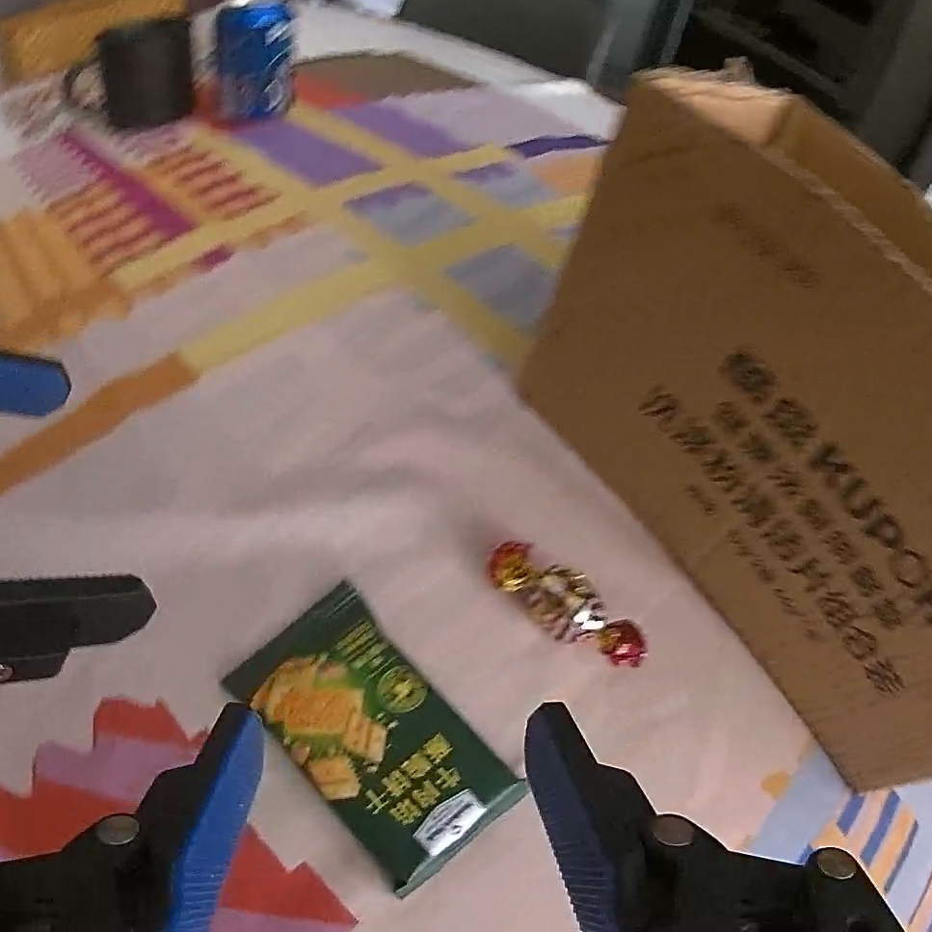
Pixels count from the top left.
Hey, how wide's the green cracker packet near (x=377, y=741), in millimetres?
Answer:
45 millimetres or so.
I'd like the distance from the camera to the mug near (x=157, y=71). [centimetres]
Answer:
It's roughly 32.3 centimetres from the lens.
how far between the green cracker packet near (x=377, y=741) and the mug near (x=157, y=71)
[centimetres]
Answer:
I get 49.6 centimetres.
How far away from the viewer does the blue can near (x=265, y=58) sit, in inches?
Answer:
That's 12.5 inches.
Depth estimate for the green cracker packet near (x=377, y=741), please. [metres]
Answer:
Its depth is about 0.166 metres.
